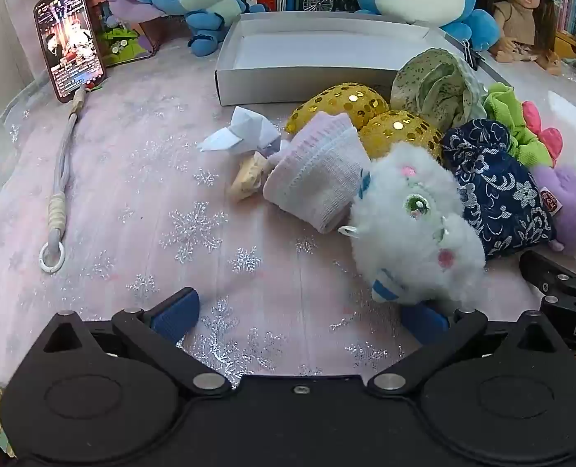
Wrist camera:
> What's the distance between point (x=255, y=340) and the white furry plush near (x=415, y=222)? It may not be in the frame, in which case answer "N/A".
3.5 inches
> distance camera point (x=68, y=341)
2.9 inches
> At which pixel can you see the empty white box, and how far away, in inches? It may not be in the frame, in which case answer "N/A".
(x=262, y=82), 9.1 inches
> Where in the image can you see the pale ribbed sock? It may not be in the frame, in which case answer "N/A".
(x=320, y=177)
